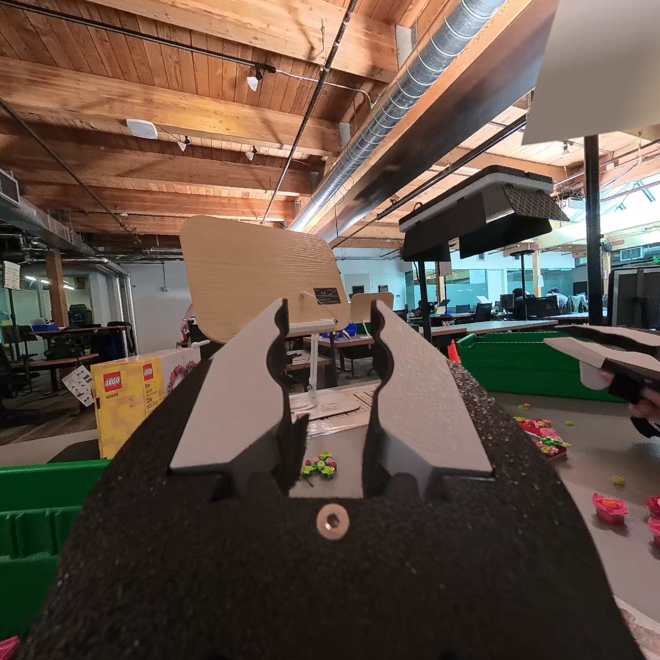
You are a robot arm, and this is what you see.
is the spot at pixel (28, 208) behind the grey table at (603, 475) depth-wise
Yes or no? Yes.
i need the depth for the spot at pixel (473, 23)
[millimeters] 1640 mm.
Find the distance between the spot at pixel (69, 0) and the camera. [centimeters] 207.6 cm.
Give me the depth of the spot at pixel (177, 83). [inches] 111.0 in.
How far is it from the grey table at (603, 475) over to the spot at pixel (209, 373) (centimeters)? 39.0 cm.
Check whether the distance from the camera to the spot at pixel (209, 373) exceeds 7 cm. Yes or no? Yes.
